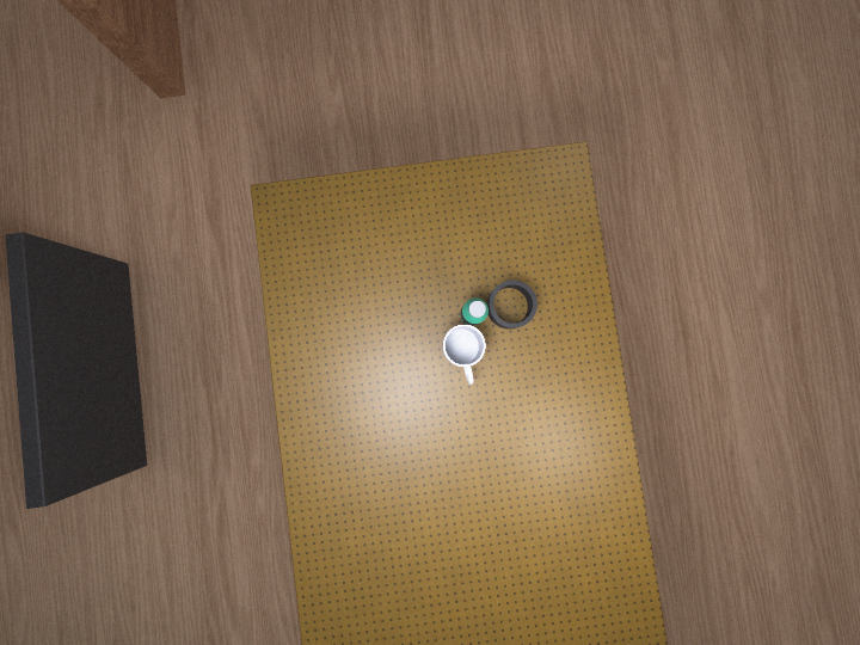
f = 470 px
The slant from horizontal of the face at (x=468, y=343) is 1 degree.
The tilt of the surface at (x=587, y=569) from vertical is 90 degrees.
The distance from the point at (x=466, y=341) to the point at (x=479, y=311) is 4.6 inches.
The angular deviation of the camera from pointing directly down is 4 degrees.
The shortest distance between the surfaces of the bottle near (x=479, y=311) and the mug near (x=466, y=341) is 0.3 inches.
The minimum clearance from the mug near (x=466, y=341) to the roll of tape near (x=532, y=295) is 1.7 inches.
